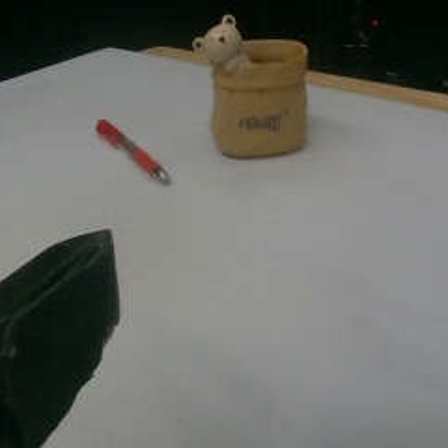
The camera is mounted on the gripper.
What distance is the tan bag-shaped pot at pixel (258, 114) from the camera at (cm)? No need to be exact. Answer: ~31 centimeters
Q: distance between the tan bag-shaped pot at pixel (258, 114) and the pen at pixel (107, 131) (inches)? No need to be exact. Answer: ~6 inches
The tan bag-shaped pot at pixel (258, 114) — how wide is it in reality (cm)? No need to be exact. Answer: ~7 centimeters
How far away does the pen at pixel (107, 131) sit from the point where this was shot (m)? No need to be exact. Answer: ~0.38 meters
